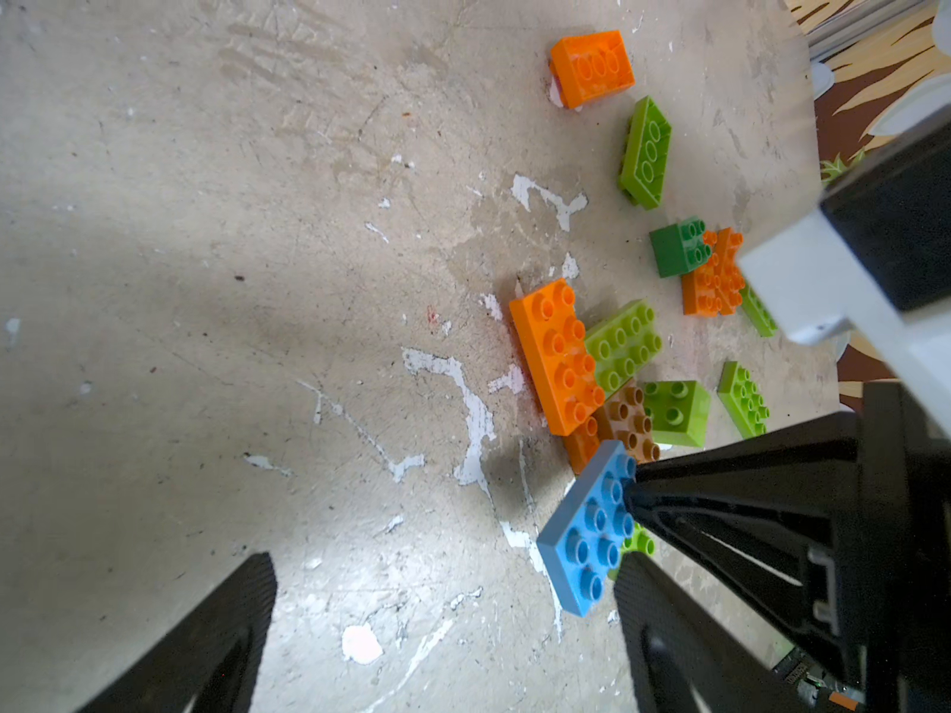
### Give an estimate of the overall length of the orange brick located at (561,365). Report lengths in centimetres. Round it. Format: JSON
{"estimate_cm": 6}

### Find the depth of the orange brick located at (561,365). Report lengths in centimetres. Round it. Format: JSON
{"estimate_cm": 18}

